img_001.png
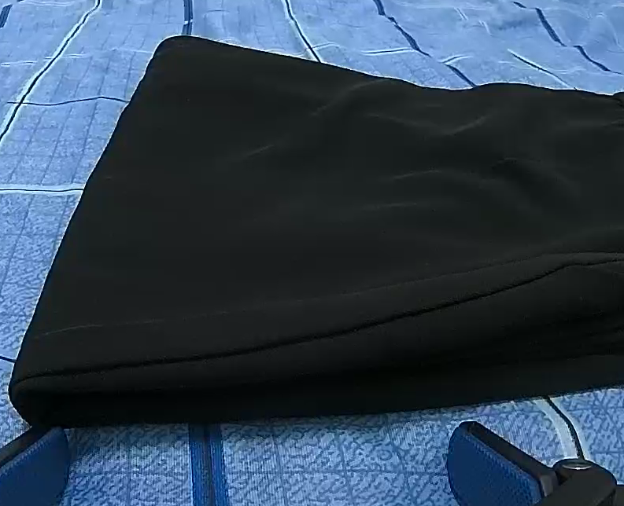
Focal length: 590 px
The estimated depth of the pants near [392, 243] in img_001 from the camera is 20.3 cm.
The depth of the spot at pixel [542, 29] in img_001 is 60.1 cm.
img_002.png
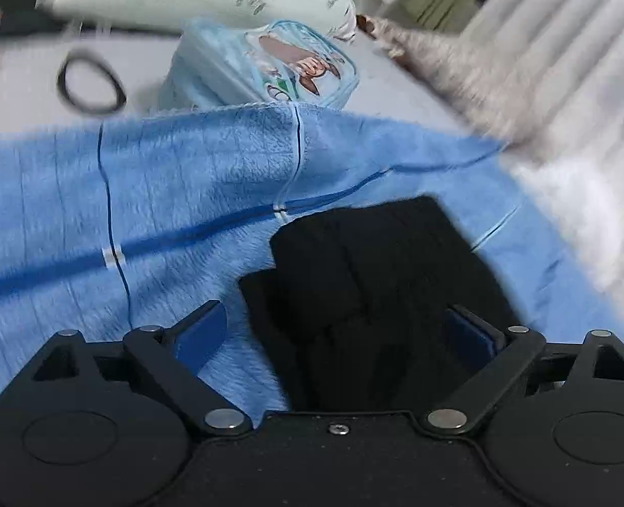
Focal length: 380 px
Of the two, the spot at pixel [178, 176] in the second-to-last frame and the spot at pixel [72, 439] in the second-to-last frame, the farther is the spot at pixel [178, 176] in the second-to-last frame.
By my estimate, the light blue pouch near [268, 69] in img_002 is 21.2 cm from the camera.
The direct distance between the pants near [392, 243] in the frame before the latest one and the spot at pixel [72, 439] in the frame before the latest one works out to 12.2 cm.
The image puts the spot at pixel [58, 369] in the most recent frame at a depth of 7.8 cm.
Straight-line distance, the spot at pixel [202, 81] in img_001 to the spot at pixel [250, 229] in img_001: 13.0 cm.
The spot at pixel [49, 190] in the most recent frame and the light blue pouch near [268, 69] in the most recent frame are 15.0 cm apart.
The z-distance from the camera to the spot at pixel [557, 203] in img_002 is 85.0 cm.
